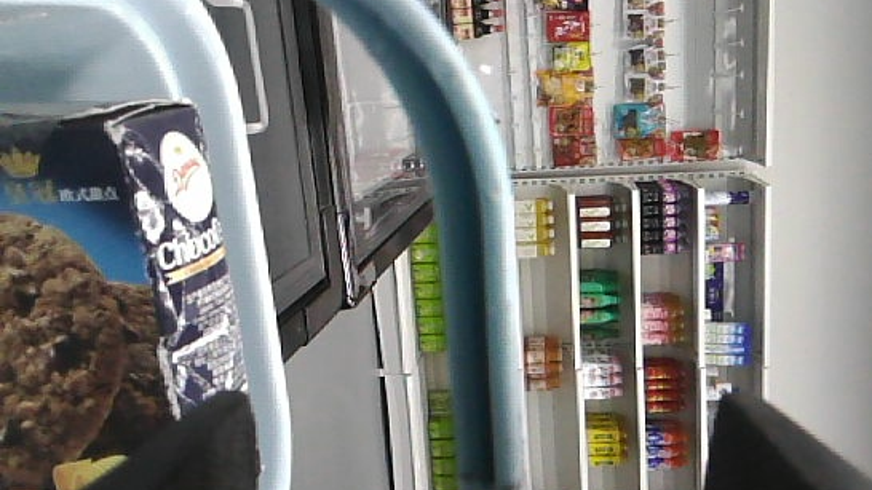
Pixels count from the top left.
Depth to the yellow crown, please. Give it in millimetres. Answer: ~183 millimetres.
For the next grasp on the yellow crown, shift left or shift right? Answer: Left.
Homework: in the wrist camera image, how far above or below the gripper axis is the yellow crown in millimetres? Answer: Up 22 millimetres.
